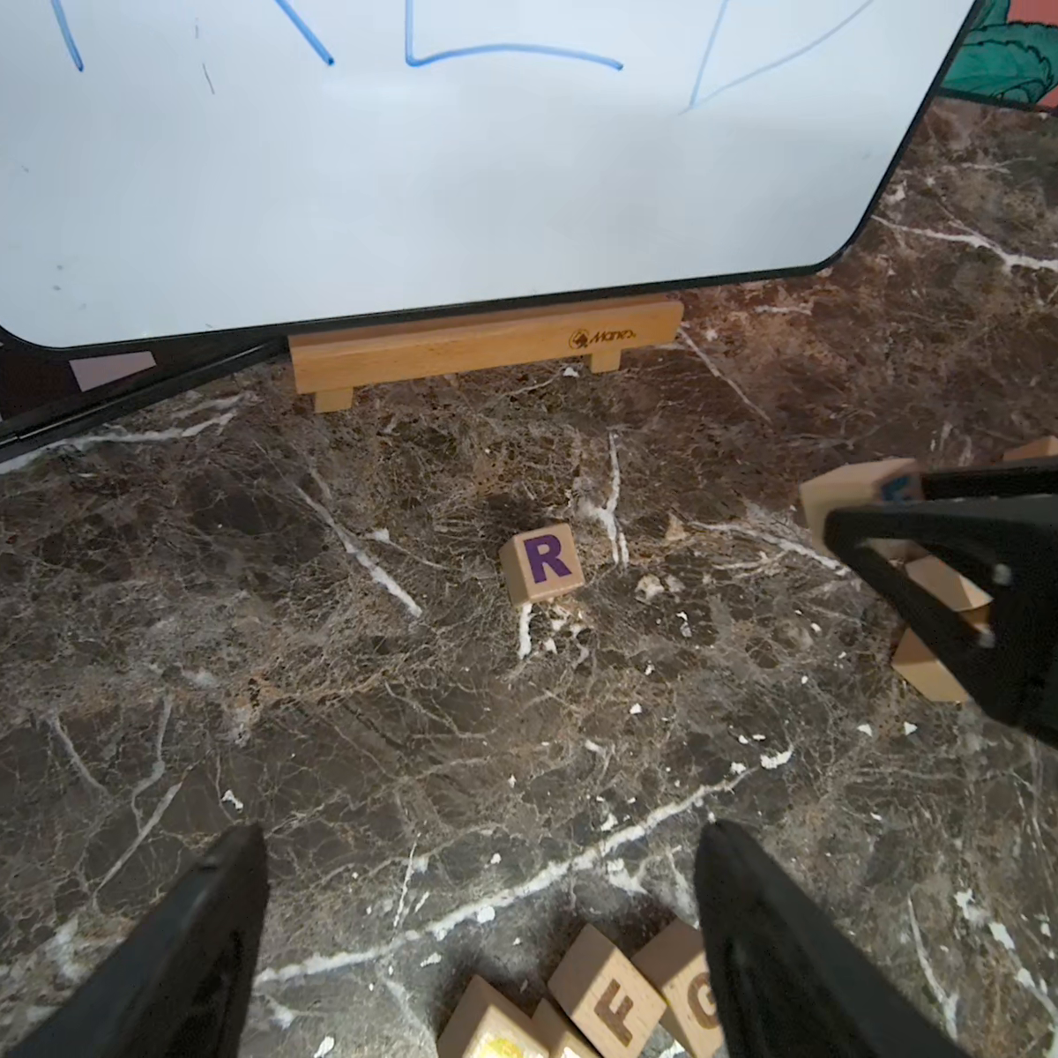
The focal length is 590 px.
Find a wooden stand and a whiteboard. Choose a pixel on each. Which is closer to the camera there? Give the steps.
Wooden stand: at (343, 361), depth ≈ 25.4 cm
Whiteboard: at (179, 167), depth ≈ 20.6 cm
Compare the depths: 20.6 < 25.4
Closer: whiteboard
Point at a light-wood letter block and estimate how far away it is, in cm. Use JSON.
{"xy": [614, 1004], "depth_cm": 23.2}
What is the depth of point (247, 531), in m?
0.28
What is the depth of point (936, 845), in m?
0.31
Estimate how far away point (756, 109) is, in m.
0.26
